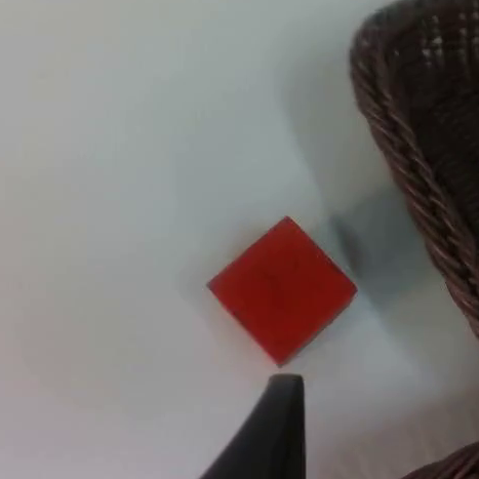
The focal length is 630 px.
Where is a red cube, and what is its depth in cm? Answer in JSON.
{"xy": [283, 289], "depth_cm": 28.0}
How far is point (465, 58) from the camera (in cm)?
33.2
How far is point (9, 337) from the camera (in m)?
0.31
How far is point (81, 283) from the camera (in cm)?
32.3
